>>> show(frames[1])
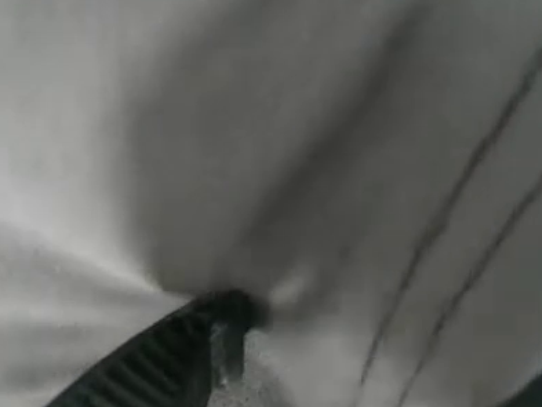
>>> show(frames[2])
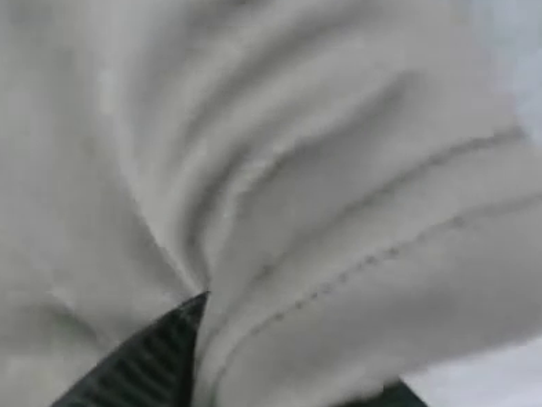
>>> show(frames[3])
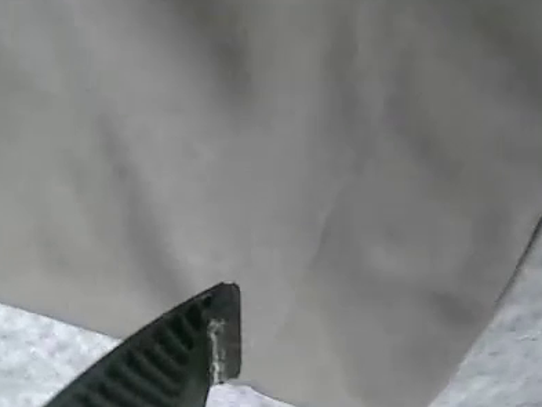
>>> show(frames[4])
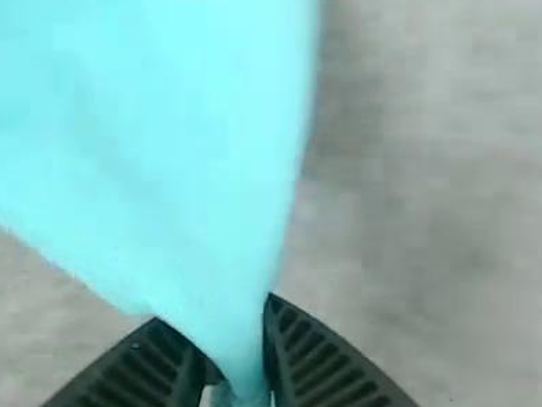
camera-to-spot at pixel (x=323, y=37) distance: 28.7 cm.
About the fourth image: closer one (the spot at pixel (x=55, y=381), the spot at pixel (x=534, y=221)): The spot at pixel (x=55, y=381).
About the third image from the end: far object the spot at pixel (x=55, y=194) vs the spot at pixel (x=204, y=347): The spot at pixel (x=55, y=194).
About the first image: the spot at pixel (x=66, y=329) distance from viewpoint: 13.5 cm.
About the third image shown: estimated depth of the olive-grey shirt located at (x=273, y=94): 16.2 cm.
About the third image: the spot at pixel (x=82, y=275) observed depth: 19.2 cm.
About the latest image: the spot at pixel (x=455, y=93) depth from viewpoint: 31.1 cm.
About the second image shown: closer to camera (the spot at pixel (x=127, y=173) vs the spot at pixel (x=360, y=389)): The spot at pixel (x=360, y=389).
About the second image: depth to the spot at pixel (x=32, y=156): 14.0 cm.
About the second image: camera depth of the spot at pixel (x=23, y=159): 14.1 cm.
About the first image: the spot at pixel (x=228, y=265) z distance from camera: 11.6 cm.
